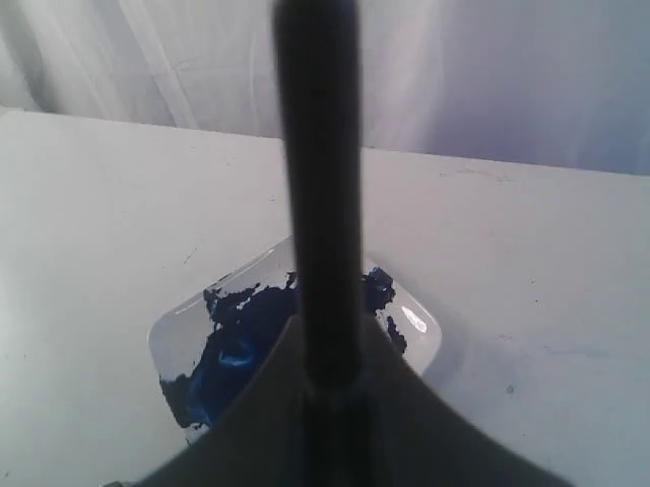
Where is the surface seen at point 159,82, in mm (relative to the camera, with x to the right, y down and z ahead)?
(-328, -277, 1006)

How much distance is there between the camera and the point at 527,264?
52.5 cm

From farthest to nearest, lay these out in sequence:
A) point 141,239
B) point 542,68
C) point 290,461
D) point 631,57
point 141,239 → point 542,68 → point 631,57 → point 290,461

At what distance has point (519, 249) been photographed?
0.543 metres

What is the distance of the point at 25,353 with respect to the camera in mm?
570

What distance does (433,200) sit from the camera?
2.081 feet

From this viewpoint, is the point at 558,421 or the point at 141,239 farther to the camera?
the point at 141,239

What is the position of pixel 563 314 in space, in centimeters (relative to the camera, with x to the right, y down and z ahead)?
(22.3, 8.7, 47.2)

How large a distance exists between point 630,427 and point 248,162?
588mm

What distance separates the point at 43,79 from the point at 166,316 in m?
0.942

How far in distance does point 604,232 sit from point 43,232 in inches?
29.29

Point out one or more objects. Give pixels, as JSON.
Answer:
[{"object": "handle", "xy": [316, 203]}]

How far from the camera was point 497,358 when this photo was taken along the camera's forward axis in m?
0.451

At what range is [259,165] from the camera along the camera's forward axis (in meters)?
0.773

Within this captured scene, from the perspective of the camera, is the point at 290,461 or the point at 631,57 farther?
the point at 631,57

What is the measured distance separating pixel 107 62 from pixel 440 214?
808 millimetres

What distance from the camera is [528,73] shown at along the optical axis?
2.039 ft

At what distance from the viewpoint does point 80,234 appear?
726 millimetres
